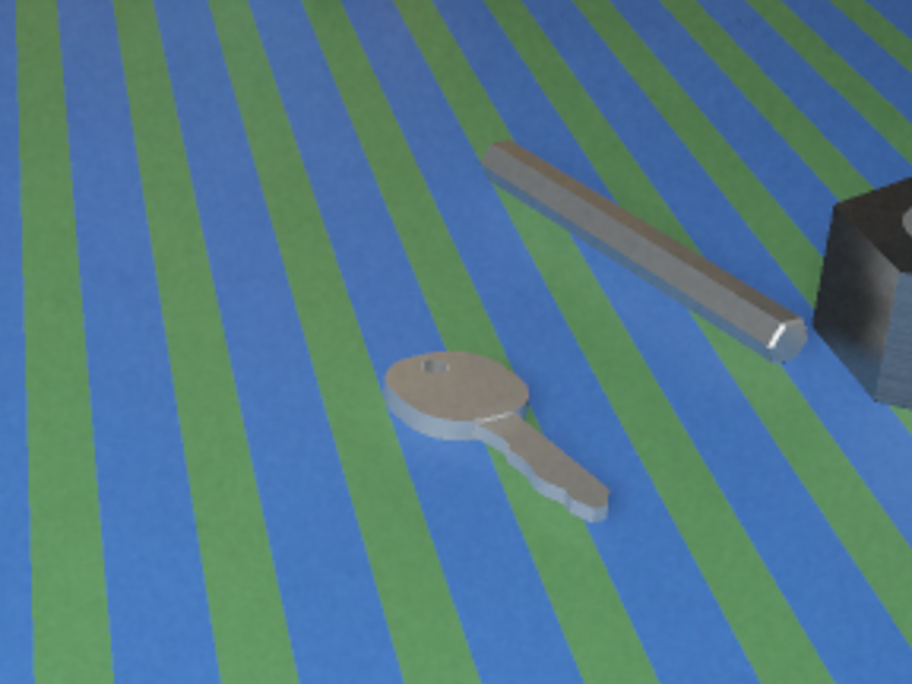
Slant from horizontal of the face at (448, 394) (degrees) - 0 degrees
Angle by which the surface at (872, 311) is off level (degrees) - 90 degrees
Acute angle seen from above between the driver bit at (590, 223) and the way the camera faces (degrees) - 38 degrees
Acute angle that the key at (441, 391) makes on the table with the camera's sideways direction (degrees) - 56 degrees
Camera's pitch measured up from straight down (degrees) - 62 degrees
